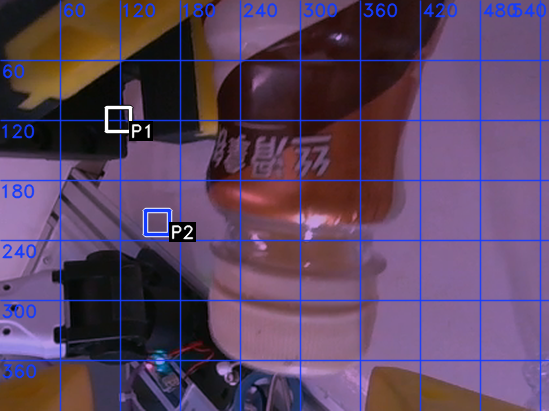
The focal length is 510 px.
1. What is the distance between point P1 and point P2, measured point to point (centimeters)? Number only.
45.5
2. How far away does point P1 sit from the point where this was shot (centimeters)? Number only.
12.6
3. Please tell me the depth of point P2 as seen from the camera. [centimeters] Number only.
56.9
